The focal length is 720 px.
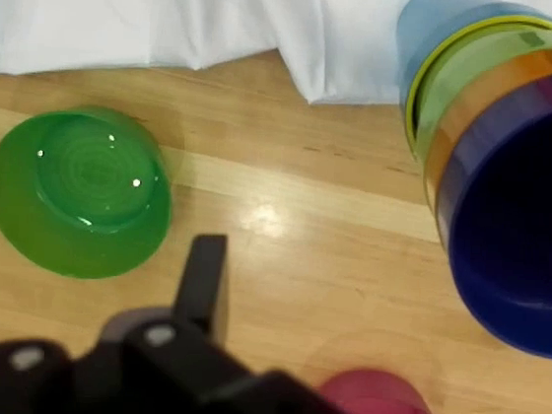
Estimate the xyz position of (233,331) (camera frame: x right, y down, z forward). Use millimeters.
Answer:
(-33, 97, 567)

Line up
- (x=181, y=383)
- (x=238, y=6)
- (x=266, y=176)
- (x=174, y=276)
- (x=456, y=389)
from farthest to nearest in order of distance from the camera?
(x=456, y=389) → (x=174, y=276) → (x=266, y=176) → (x=238, y=6) → (x=181, y=383)

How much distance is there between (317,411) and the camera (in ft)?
0.295

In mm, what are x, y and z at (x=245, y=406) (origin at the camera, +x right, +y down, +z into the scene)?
(-4, 25, 90)

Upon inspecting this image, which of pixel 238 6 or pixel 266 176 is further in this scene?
pixel 266 176

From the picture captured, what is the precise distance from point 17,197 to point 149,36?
5.65 inches

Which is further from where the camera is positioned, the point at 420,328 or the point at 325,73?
the point at 420,328

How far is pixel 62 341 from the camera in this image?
0.580 m

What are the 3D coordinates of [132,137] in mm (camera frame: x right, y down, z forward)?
(-91, -44, 462)

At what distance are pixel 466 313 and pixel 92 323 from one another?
0.289m

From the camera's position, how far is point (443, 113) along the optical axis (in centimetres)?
25.0

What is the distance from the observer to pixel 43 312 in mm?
568

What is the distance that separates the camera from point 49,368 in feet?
0.342

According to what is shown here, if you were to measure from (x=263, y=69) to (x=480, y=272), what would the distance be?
26.4 cm

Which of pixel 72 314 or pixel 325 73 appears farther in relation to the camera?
pixel 72 314

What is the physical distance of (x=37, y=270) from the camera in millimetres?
550

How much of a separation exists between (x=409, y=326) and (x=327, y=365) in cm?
7.3

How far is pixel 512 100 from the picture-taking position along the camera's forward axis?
0.710 ft

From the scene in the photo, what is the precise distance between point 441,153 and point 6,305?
431 mm

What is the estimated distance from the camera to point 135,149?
500mm

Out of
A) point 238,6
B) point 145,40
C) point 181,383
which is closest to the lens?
point 181,383

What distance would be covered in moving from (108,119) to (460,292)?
0.955ft

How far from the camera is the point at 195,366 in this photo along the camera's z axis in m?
0.106
